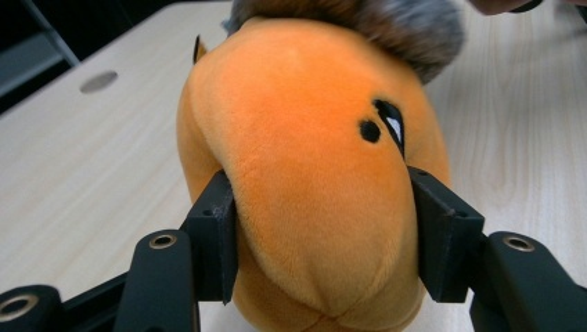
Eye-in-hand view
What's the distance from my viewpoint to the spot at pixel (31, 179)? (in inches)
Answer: roughly 10.9 in
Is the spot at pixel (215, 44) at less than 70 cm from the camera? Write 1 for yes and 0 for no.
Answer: 1
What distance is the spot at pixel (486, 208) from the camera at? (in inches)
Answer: roughly 6.9 in
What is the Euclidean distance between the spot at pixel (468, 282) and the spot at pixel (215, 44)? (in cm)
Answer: roughly 40.2 cm
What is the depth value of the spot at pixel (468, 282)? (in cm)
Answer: roughly 7.3 cm
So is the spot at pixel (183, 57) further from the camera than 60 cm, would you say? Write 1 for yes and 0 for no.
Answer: 0
